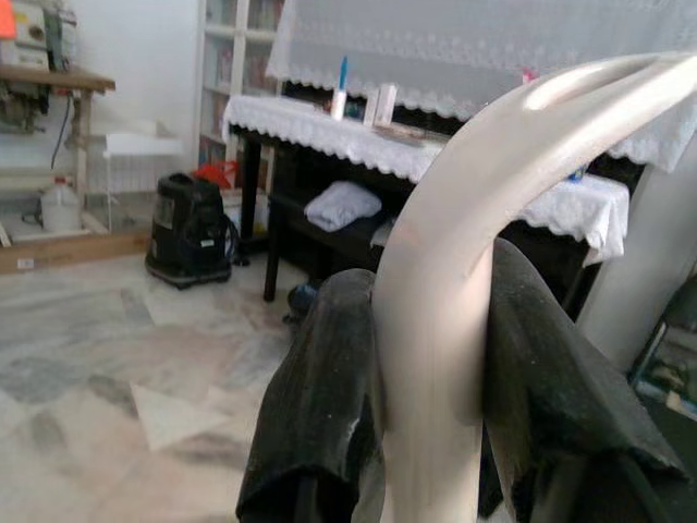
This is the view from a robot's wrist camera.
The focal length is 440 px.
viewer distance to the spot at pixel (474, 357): 7 centimetres.
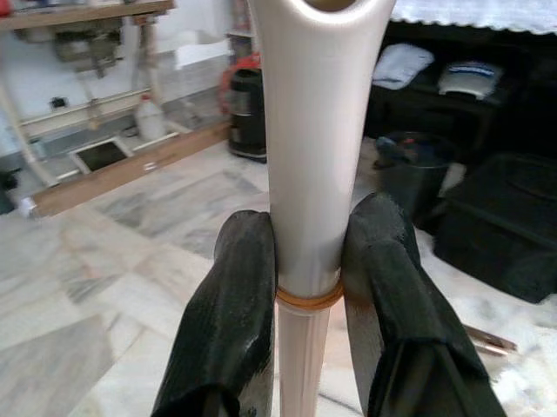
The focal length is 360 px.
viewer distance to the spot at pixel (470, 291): 100 centimetres.
